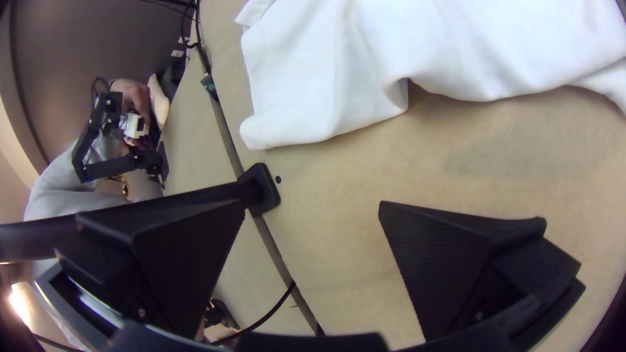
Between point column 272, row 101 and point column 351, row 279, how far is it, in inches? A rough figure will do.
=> around 7 inches
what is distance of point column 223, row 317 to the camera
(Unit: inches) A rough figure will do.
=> around 14 inches
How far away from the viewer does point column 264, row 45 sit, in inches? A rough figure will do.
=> around 7 inches
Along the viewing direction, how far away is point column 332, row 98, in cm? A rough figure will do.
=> around 14 centimeters
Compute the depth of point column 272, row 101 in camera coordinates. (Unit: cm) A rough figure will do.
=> around 19 centimeters
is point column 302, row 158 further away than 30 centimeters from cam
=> no
